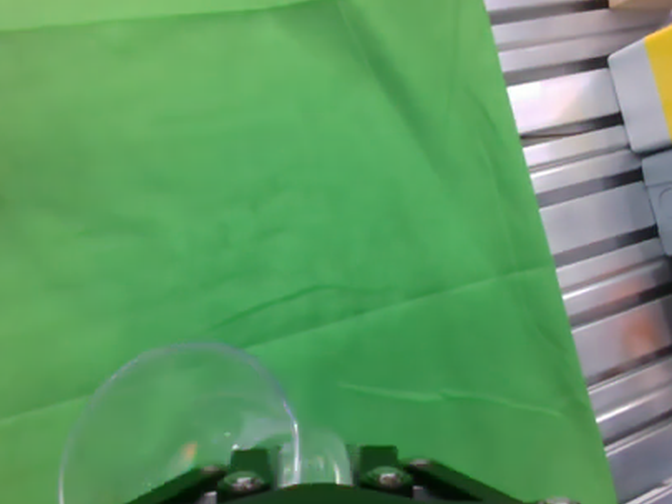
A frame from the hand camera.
How far is the surface at [412, 62] from where the picture was taken?
A. 17 inches B. 11 inches C. 7 inches
Answer:
A
What's the distance between the surface at [34, 304] and the surface at [231, 242]?
A. 4 inches B. 2 inches C. 6 inches
Answer:
A
how about the surface at [404, 227], is it farther than 8 inches from the camera
A. No B. Yes
Answer:
B
How far apart are the surface at [412, 62] and the surface at [380, 367] in real space, point to point?
A. 5 inches B. 7 inches
Answer:
B
What's the range from the camera to the surface at [380, 367]?
A. 10 inches B. 16 inches
Answer:
B
